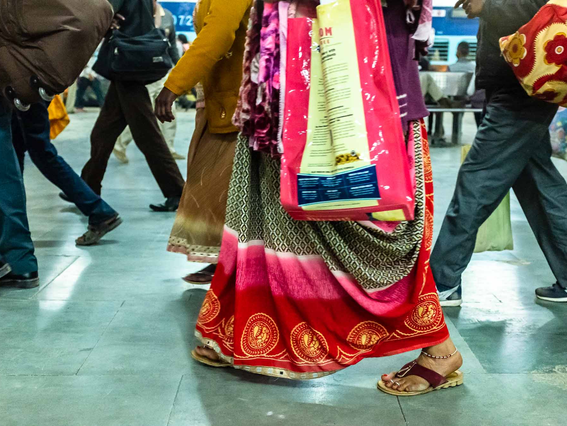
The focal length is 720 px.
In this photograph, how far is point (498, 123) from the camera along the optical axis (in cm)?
312

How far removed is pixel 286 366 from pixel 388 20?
1.14 meters

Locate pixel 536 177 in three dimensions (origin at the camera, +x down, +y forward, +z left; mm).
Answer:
(-166, 3325, -1177)

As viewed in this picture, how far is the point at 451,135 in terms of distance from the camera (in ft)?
38.0

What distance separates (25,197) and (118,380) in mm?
1503

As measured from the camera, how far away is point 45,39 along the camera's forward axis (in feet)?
10.2

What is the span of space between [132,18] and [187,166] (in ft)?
7.33

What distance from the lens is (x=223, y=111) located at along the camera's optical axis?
3.08m

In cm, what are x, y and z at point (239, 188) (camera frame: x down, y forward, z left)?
(-8, 244, 15)

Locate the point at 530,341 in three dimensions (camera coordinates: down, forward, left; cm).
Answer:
(52, 288, -99)

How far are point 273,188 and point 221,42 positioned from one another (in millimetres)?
769

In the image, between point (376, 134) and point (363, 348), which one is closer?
point (376, 134)

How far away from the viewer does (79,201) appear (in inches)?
173

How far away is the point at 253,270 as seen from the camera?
95.0 inches

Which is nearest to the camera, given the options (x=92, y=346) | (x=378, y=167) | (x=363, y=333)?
(x=378, y=167)

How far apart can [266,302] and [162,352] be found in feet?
1.89

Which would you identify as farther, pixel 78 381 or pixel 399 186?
pixel 78 381

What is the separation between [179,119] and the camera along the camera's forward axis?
1464cm

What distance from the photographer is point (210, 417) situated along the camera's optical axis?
2213mm

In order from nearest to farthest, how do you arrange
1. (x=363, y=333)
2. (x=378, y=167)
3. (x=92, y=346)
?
(x=378, y=167)
(x=363, y=333)
(x=92, y=346)

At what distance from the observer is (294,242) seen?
91.6 inches

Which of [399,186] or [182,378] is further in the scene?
[182,378]

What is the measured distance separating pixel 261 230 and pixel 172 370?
2.01ft
